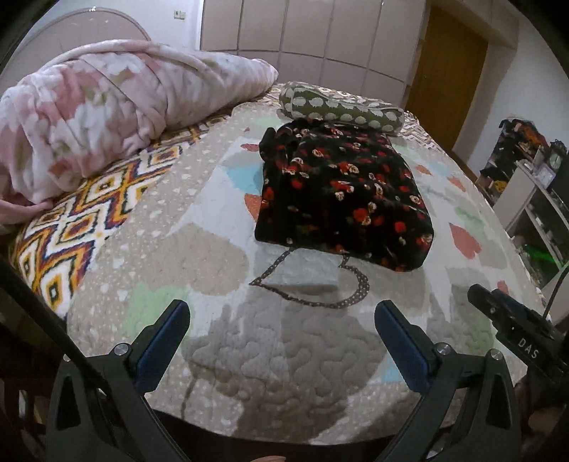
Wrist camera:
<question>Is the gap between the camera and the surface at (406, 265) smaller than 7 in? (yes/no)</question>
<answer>no</answer>
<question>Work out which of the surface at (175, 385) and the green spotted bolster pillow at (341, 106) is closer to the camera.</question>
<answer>the surface at (175, 385)</answer>
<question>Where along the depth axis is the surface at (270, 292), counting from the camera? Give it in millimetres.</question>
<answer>216 mm</answer>
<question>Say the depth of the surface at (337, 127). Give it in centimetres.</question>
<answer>37.8 cm</answer>
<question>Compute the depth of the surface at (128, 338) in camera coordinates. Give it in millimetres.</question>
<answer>158 mm</answer>
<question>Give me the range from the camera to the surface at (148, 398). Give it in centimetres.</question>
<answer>13.0 cm</answer>
